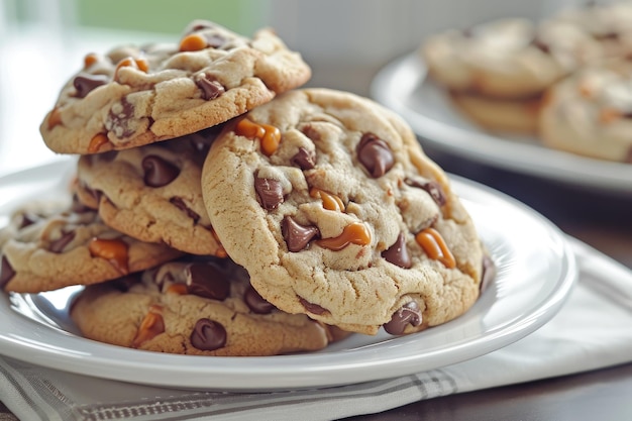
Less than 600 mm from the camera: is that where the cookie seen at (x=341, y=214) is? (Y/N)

Y

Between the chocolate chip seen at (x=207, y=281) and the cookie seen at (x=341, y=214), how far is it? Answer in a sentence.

The straight-line distance between the cookie seen at (x=341, y=214) and the chocolate chip seen at (x=207, y=281) is 42 mm.

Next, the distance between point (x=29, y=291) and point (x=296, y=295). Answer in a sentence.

Taking depth into account, point (x=29, y=291) and point (x=296, y=295) are 83 mm apart.

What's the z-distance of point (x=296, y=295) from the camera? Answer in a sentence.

The z-distance from the camera to point (x=296, y=295) is 346 mm.

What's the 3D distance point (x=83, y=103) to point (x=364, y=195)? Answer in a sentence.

The distance separating point (x=83, y=103) and point (x=364, y=195) is roughly 83 mm.

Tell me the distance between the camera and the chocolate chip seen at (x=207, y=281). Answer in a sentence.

From the look of it, the chocolate chip seen at (x=207, y=281) is 370 mm from the camera.

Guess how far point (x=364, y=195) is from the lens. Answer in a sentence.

The camera sees point (x=364, y=195) at a depth of 372 mm.

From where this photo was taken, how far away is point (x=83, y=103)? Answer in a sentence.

Point (x=83, y=103) has a depth from the camera of 377 mm.

